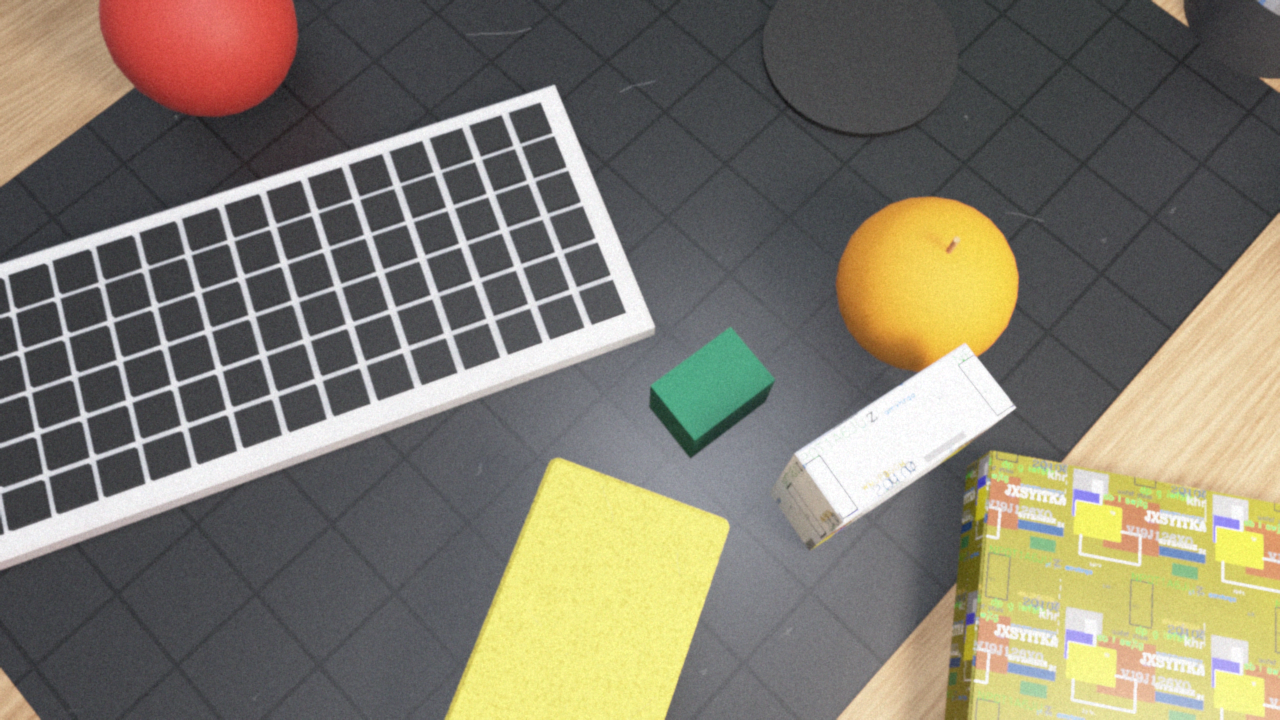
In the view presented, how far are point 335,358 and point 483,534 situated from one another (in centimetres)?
9.7

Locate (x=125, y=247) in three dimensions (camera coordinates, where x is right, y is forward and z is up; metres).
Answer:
(-0.225, 0.441, 0.049)

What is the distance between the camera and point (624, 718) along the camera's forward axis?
0.362 m

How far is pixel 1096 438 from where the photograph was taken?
43.5 centimetres

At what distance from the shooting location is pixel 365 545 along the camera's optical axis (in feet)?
1.369

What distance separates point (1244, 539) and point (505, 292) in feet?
1.022

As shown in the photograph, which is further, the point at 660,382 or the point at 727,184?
the point at 727,184

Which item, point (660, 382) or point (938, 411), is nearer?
point (938, 411)

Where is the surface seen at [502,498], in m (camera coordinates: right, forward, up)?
(-0.058, 0.424, -0.058)

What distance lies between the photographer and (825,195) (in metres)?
0.471

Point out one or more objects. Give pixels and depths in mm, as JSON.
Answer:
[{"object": "block", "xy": [710, 392], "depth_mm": 406}, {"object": "keyboard", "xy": [299, 318], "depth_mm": 434}]

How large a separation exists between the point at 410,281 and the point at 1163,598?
12.90 inches

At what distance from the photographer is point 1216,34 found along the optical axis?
48.7cm

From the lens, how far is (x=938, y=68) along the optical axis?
1.603 ft

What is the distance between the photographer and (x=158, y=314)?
1.425ft

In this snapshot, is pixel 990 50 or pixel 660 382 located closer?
pixel 660 382

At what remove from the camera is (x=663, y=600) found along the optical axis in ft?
1.232

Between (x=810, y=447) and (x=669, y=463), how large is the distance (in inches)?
3.43
